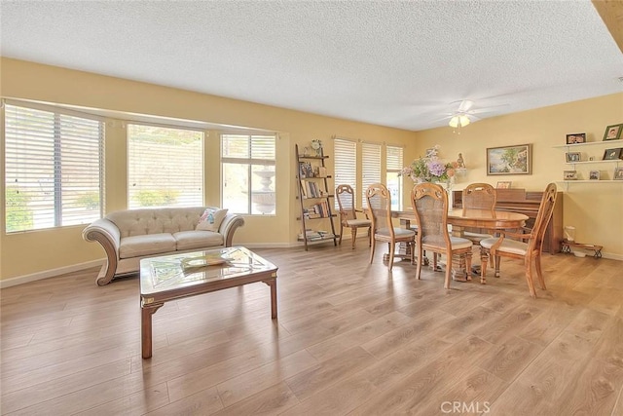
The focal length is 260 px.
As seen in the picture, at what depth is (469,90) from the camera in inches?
153

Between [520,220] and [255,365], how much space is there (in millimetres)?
2869

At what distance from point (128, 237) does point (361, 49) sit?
12.5 ft

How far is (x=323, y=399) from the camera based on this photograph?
1391 millimetres

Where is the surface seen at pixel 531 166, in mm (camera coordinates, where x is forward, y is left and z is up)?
(4867, -4078, 774)

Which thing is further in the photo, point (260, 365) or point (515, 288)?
point (515, 288)

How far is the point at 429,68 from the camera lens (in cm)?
320

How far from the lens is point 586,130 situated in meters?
4.25

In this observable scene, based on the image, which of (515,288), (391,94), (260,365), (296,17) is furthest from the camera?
(391,94)

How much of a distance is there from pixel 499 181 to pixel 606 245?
71.9 inches

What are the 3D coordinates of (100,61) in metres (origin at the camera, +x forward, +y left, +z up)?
(3.08, 2.47, 1.71)

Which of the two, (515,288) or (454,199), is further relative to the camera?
(454,199)

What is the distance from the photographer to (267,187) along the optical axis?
5.09m

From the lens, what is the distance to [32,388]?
4.83ft

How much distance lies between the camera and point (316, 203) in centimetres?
535

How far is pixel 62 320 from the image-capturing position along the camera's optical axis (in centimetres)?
224

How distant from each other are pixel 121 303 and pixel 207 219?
1716 mm

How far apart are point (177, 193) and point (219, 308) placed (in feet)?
8.70

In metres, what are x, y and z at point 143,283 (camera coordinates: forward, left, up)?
(1.92, 1.22, -0.55)

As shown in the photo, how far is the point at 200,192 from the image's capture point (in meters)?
4.61

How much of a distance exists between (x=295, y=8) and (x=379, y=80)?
177 cm

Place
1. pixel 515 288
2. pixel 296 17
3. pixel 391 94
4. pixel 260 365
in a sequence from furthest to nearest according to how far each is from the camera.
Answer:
pixel 391 94 > pixel 515 288 > pixel 296 17 > pixel 260 365
